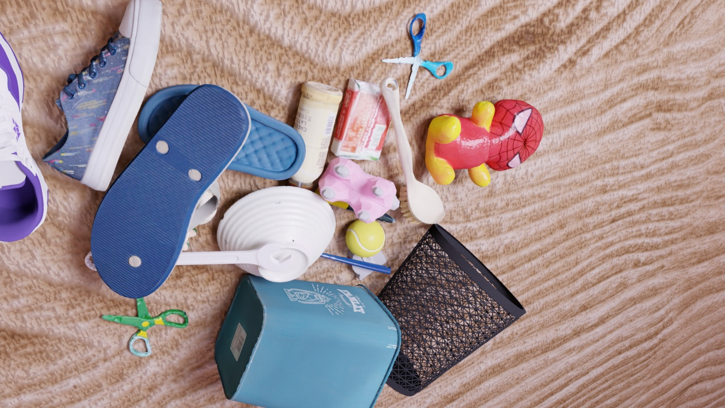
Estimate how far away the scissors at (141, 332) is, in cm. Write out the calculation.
Edge pixels: (130, 352), (183, 311)
True size parallel to the image plane ~ 10.0 cm
Size in the image = sqrt((183 - 130)**2 + (352 - 311)**2) = 67 px
Focal length ~ 520 px
Distance = focal length * true size / size in the image = 520 * 10.0 / 67 = 77.6 cm
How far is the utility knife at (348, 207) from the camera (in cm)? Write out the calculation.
Edge pixels: (315, 192), (395, 219)
True size parallel to the image plane ~ 13.8 cm
Size in the image = sqrt((395 - 315)**2 + (219 - 192)**2) = 84 px
Distance = focal length * true size / size in the image = 520 * 13.8 / 84 = 85.4 cm
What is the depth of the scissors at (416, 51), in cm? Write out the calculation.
Edge pixels: (413, 16), (447, 76)
True size parallel to the image plane ~ 10.4 cm
Size in the image = sqrt((447 - 413)**2 + (76 - 16)**2) = 69 px
Distance = focal length * true size / size in the image = 520 * 10.4 / 69 = 78.4 cm
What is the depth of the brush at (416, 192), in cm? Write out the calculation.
Edge pixels: (380, 82), (433, 224)
True size parallel to the image plane ~ 23.3 cm
Size in the image = sqrt((433 - 380)**2 + (224 - 82)**2) = 152 px
Distance = focal length * true size / size in the image = 520 * 23.3 / 152 = 79.7 cm
